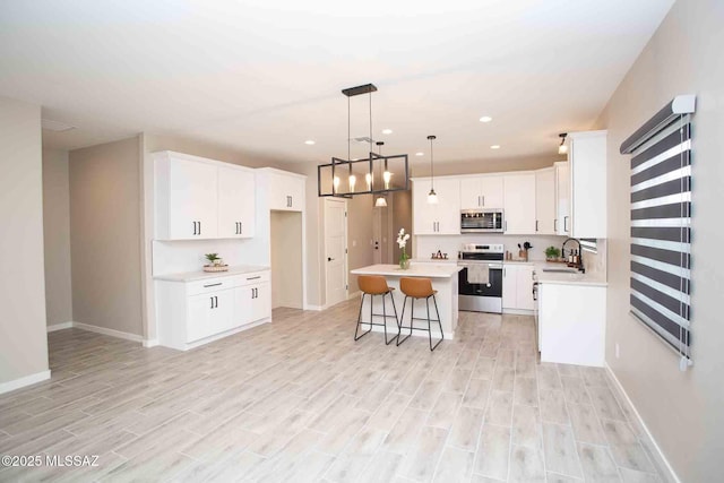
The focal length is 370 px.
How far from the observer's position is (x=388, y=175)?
3852mm

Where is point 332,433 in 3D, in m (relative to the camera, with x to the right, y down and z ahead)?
(-0.22, 1.39, 2.63)

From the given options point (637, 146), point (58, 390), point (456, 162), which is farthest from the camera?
point (456, 162)

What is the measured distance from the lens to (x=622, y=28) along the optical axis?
7.79 feet

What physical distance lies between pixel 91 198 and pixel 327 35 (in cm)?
484

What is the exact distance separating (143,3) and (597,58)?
10.2 ft

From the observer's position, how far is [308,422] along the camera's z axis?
279cm

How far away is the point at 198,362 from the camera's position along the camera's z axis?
413 cm

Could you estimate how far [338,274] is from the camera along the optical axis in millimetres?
7305

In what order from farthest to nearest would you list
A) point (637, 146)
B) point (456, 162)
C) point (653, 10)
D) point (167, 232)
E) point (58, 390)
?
point (456, 162)
point (167, 232)
point (58, 390)
point (637, 146)
point (653, 10)

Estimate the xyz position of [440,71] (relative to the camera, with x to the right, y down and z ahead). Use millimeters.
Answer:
(645, -1391, 2994)

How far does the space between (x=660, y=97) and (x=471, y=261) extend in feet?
14.0

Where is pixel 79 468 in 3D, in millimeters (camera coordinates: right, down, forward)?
(-1760, 1418, 2277)

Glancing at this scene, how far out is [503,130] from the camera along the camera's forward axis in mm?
4738

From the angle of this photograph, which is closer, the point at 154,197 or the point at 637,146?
the point at 637,146

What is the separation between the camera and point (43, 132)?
4.61 metres

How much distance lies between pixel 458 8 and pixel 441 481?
109 inches

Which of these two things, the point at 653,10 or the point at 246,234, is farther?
the point at 246,234

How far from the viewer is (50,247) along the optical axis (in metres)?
5.46

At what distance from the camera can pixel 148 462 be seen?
2.33 meters

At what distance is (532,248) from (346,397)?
4.76 m

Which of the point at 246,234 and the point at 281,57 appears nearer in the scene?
the point at 281,57

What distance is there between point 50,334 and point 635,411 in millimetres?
7083
